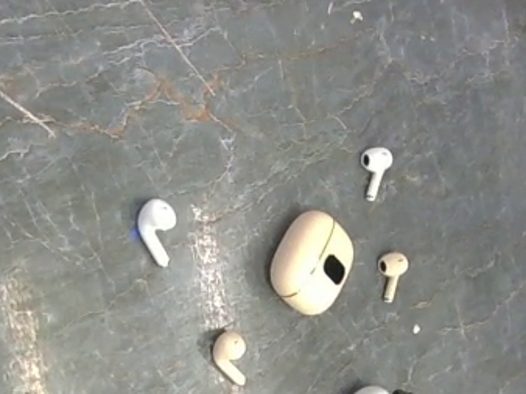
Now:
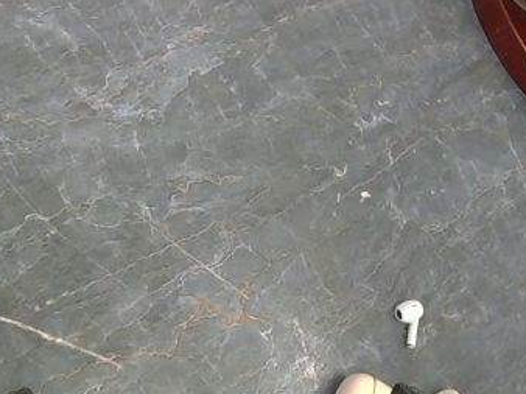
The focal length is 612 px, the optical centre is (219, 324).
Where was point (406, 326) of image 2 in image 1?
[370, 176]
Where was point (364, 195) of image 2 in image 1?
[356, 16]
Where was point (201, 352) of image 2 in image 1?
[151, 143]
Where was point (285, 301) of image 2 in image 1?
[253, 110]
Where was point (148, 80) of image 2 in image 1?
out of view
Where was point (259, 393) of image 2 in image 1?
[208, 208]
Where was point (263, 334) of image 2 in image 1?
[224, 141]
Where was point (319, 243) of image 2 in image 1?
[300, 55]
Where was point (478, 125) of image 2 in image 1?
out of view
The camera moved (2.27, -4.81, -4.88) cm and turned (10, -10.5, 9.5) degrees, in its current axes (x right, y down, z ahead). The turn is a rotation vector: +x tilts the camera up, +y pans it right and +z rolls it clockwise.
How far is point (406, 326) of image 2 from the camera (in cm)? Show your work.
Match in image 1: (370, 176)
Lens distortion: small
With the camera's turn undone = (370, 176) rotated by (-10, 10.5, -9.5) degrees = (470, 247)
Shift in y = 247 - 326 = -79 px
Pixels from centre = 247 - 324 = -77 px
Depth = (focal length × move down - pixels from centre × move ahead) / shift = (612 × (-4.81) - (-77) × (-4.88)) / (-79) = (-2943.72 - 375.76) / (-79) = -3319.48 / (-79) = 42.0 cm
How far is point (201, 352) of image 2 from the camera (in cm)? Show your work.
Match in image 1: (151, 143)
Lens distortion: small
With the camera's turn undone = (151, 143) rotated by (-10, 10.5, -9.5) degrees = (245, 259)
Shift in y = 259 - 352 = -93 px
Pixels from centre = 259 - 324 = -65 px
Depth = (focal length × move down - pixels from centre × move ahead) / shift = (612 × (-4.81) - (-65) × (-4.88)) / (-93) = (-2943.72 - 317.2) / (-93) = -3260.92 / (-93) = 35.1 cm
